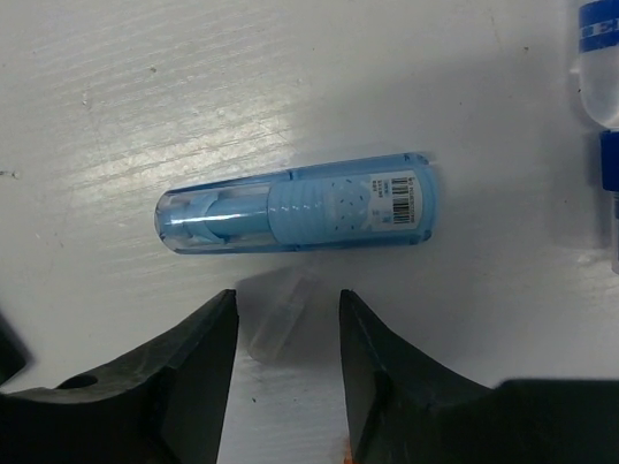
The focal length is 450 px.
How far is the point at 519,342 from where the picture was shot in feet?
0.486

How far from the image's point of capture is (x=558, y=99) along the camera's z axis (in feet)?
0.439

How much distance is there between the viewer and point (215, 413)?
4.40 inches

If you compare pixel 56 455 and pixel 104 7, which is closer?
pixel 56 455

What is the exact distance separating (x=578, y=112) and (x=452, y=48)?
0.137 feet

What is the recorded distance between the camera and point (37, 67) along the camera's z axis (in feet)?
0.463

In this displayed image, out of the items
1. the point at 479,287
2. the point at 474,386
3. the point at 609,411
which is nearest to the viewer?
the point at 609,411

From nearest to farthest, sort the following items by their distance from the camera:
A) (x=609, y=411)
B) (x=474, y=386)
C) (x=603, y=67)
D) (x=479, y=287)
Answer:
(x=609, y=411), (x=474, y=386), (x=603, y=67), (x=479, y=287)

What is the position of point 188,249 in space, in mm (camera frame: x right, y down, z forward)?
(-38, 5, 140)

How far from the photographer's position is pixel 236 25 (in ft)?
0.444

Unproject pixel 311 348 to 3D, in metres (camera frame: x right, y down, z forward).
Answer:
(0.001, 0.040, 0.153)

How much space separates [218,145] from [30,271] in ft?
0.263

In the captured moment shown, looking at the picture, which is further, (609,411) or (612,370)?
(612,370)

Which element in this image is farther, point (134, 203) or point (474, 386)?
point (134, 203)

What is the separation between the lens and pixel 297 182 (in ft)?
0.432

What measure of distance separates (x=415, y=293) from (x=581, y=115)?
72 mm

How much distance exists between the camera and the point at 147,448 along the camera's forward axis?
0.067 metres

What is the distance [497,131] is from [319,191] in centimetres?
5.7

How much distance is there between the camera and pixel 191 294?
15.2 cm

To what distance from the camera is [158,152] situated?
0.471 ft

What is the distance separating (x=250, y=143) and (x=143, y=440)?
9.6 centimetres

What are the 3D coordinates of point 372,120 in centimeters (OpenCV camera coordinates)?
(1.9, -3.4, 13.8)

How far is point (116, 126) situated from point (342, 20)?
77 millimetres
